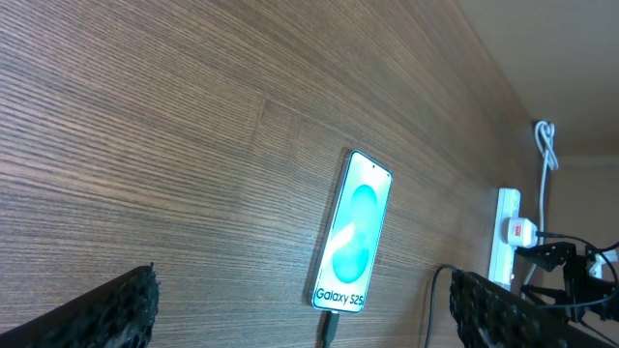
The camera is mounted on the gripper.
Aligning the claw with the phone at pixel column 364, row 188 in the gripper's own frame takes 0.052 metres to the right and 0.073 metres down.
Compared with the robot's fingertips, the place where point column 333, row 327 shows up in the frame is lower.
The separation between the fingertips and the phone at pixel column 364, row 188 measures 0.217 metres.
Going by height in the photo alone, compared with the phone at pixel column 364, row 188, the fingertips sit lower.
